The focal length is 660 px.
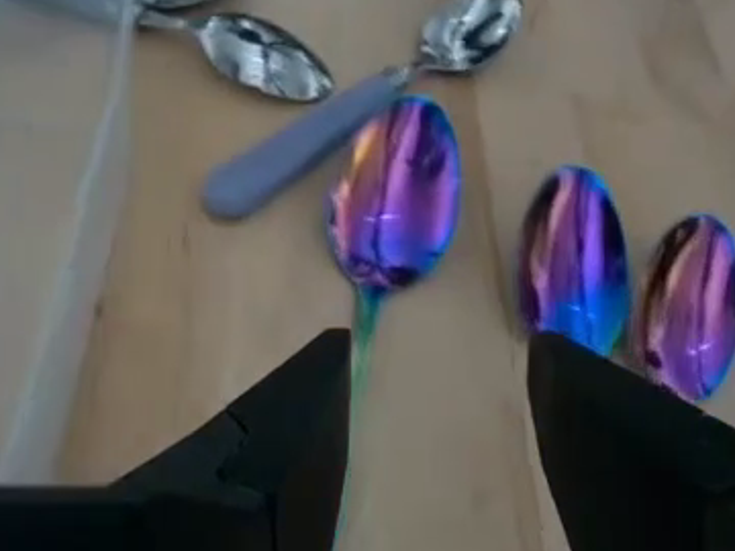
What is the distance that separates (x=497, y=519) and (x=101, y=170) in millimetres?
156

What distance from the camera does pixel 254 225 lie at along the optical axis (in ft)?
0.685

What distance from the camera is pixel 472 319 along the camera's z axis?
0.211m

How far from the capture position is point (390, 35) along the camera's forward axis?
0.268 m

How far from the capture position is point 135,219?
0.200 meters

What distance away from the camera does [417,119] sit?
0.210 m

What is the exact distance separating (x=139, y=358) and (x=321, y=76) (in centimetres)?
12.4

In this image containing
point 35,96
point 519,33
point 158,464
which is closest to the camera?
point 158,464

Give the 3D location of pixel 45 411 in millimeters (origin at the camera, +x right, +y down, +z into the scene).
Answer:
(-80, 34, 168)

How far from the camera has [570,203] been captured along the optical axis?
8.10 inches

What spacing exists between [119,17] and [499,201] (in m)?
0.152

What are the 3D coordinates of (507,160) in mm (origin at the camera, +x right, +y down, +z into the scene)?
(53, -44, 249)

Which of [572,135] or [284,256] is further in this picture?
[572,135]

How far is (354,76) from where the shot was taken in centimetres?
25.2

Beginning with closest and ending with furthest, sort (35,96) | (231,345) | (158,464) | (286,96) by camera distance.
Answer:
1. (158,464)
2. (231,345)
3. (35,96)
4. (286,96)

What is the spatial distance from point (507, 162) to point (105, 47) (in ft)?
0.493

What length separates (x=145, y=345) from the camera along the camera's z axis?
182 mm

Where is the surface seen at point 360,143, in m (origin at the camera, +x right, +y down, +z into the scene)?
(-0.002, -0.042, 0.211)

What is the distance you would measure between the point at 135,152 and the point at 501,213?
0.125 m

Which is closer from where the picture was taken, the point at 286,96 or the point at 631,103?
the point at 286,96

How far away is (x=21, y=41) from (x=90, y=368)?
121 millimetres

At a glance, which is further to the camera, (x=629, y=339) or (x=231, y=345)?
(x=629, y=339)

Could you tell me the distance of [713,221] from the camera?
0.710 ft
